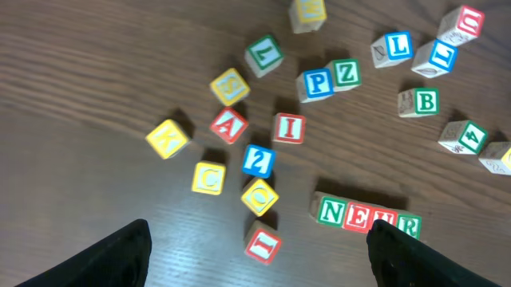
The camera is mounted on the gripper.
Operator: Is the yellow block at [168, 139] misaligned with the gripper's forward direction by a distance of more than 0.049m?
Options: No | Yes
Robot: Yes
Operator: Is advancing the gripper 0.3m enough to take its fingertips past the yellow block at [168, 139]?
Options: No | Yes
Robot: Yes
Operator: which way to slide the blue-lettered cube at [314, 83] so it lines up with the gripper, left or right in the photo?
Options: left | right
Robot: left
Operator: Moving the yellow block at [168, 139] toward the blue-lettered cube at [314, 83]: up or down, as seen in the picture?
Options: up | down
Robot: up
